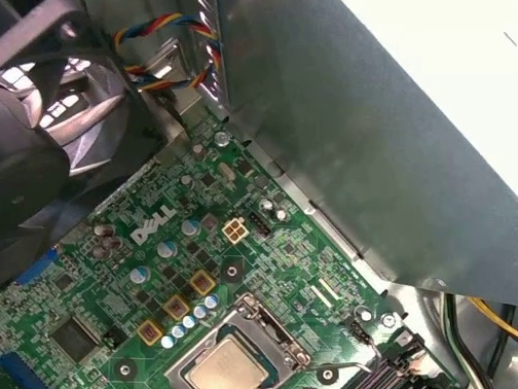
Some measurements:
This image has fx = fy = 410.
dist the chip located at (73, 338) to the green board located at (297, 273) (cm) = 12.1
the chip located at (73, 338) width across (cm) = 2.1
